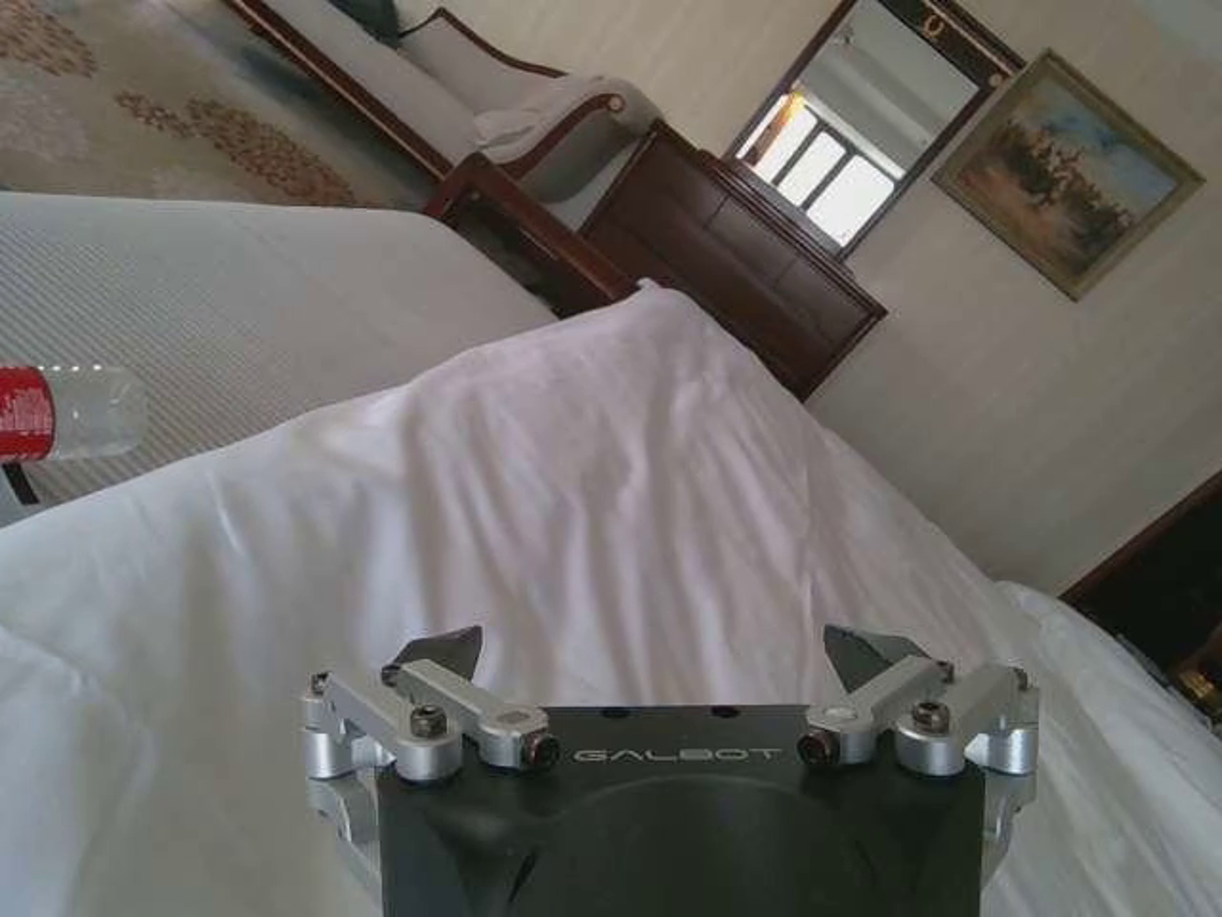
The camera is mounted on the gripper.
object width the framed painting @ <1072, 182> = 81 centimeters
depth at the bottle @ <62, 411> = 48 centimeters
the bottle @ <62, 411>–the framed painting @ <1072, 182> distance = 359 centimeters
the framed painting @ <1072, 182> camera range = 306 centimeters
